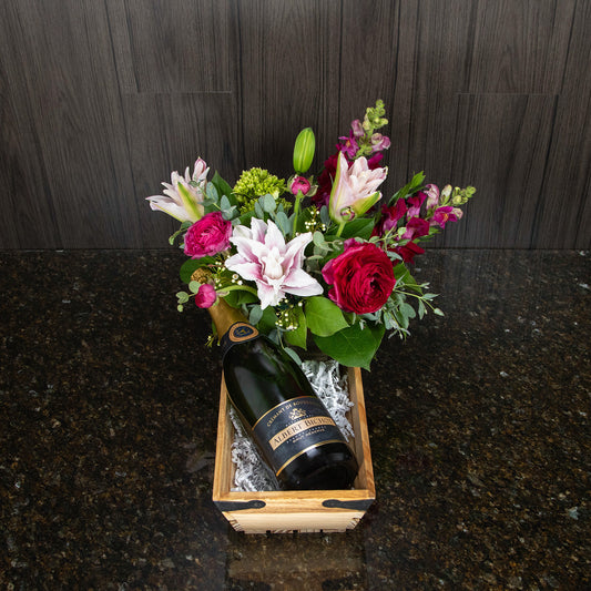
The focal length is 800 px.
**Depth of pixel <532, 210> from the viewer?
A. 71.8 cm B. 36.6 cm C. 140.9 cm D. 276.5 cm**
C

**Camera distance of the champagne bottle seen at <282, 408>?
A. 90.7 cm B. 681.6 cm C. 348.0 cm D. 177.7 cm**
A

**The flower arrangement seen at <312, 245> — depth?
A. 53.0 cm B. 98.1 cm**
B

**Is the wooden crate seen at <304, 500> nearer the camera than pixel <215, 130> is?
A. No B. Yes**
B

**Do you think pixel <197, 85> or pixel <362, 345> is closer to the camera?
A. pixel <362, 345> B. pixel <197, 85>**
A

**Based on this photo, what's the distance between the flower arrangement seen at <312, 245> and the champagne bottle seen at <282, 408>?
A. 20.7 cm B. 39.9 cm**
A

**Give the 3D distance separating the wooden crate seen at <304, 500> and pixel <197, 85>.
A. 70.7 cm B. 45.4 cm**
A

